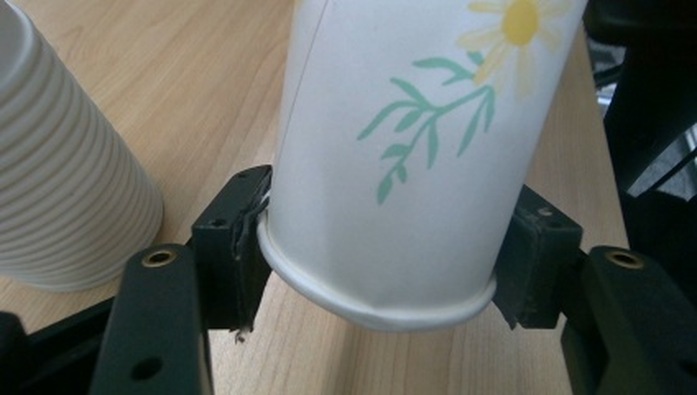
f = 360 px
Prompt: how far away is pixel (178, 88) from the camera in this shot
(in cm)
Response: Around 23.8 cm

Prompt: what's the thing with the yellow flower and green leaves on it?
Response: a paper cup

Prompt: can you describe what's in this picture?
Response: A black gripper holds a floral-printed paper cup upside down over a wood-grain table, with a ridged white stack or cup to the left.

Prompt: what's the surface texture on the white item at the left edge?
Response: horizontal ridges

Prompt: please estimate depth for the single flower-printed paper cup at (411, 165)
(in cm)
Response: Around 6.3 cm

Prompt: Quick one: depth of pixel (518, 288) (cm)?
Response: Around 8.2 cm

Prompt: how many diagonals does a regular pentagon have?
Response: A regular pentagon has five diagonals.

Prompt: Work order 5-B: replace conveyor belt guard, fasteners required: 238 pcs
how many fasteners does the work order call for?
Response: 238 pcs

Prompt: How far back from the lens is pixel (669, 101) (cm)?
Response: Around 30.9 cm

